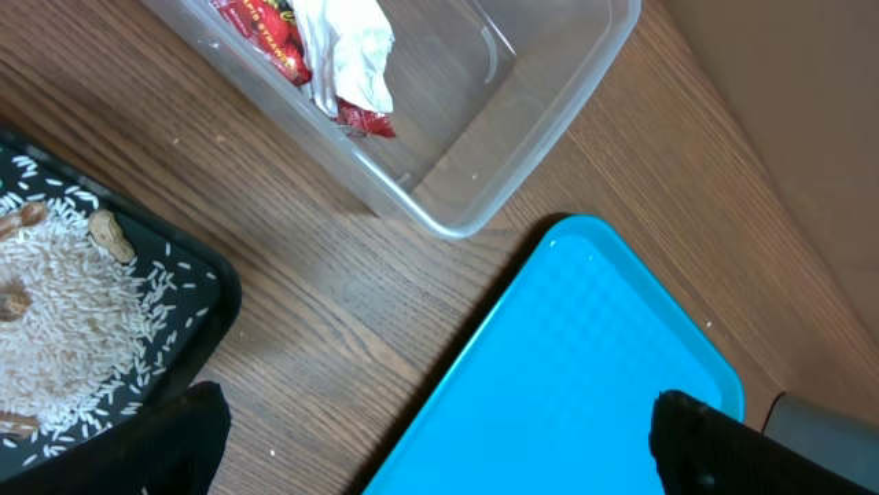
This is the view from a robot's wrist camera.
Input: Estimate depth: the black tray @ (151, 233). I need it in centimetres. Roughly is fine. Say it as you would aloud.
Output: twenty-three centimetres
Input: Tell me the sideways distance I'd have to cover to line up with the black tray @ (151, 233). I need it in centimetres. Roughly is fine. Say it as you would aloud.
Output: left: fifteen centimetres
